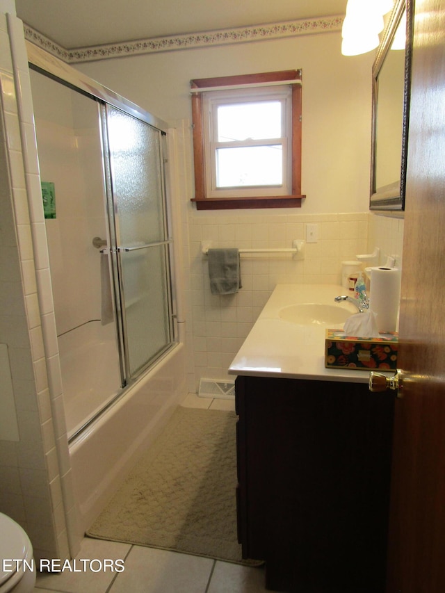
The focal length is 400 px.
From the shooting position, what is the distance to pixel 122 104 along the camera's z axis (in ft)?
6.42

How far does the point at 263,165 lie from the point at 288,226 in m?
0.42

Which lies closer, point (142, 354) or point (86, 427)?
point (86, 427)

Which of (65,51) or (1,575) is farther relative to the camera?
(65,51)

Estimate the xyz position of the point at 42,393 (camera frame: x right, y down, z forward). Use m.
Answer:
(-0.61, 0.33, 1.34)

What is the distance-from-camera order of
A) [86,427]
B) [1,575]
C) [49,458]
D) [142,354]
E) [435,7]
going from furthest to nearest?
[142,354] → [86,427] → [49,458] → [1,575] → [435,7]

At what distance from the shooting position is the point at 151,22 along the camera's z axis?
2271 millimetres

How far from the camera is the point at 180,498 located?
1.79m

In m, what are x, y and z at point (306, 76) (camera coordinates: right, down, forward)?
(0.49, -1.30, 2.34)

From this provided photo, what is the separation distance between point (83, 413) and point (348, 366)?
1552 millimetres

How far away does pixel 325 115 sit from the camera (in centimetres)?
237

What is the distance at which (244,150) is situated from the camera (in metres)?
2.53

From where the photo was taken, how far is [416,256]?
0.75 m

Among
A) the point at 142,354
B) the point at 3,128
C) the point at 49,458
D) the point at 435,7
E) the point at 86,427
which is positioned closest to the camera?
the point at 435,7

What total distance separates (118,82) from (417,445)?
268 centimetres

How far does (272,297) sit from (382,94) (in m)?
1.09

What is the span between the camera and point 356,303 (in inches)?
70.1

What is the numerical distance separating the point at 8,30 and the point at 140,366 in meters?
1.58

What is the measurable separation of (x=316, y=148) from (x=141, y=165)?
1.05 meters

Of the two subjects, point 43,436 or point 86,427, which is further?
point 86,427

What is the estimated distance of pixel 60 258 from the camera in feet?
8.17

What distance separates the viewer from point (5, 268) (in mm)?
1253

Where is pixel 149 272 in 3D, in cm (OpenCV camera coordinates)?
(-44, -14, 237)
